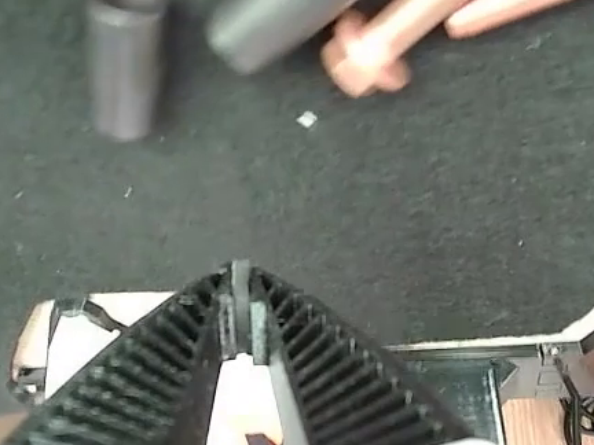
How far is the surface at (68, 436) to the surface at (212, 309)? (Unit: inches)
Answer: about 1.4 in
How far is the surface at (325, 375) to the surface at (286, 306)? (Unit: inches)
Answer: about 0.9 in
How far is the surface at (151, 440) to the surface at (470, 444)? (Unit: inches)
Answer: about 1.7 in
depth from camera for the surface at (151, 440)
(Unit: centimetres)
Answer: about 8.6 cm
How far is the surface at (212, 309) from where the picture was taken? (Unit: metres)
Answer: about 0.115 m
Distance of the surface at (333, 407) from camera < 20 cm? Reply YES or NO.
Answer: YES
